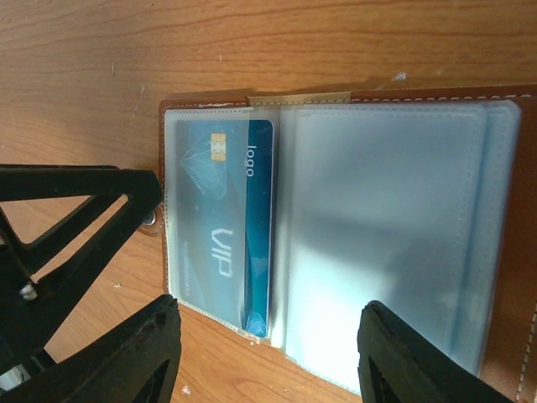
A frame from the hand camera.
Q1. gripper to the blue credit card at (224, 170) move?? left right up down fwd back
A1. Left 2.0cm, up 2.3cm, forward 5.1cm

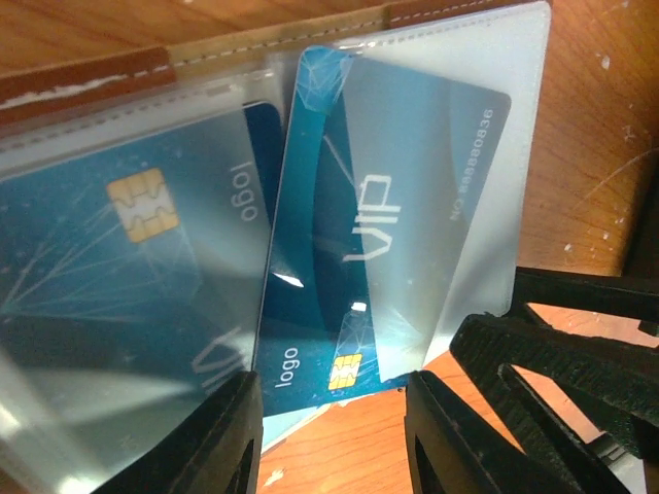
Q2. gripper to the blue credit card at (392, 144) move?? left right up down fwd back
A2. Right 1.2cm, up 5.6cm, forward 1.4cm

